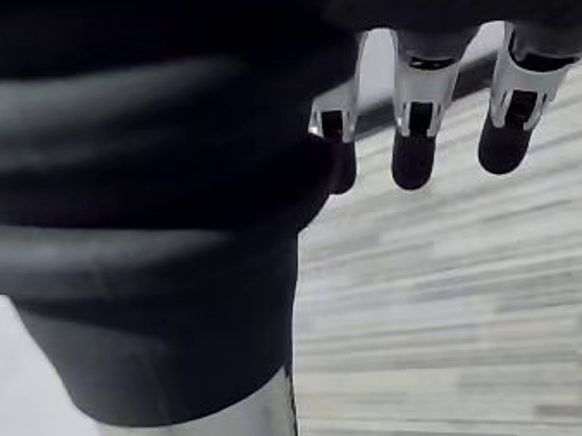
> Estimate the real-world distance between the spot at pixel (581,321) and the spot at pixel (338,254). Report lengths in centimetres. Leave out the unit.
43.9
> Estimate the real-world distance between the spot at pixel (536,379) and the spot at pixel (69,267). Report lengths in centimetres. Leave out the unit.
63.0
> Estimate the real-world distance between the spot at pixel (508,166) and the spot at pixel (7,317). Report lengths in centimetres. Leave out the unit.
67.1
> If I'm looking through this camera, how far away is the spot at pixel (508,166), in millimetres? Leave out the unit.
180
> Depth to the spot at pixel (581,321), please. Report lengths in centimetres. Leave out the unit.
56.0
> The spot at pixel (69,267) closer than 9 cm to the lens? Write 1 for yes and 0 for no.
1
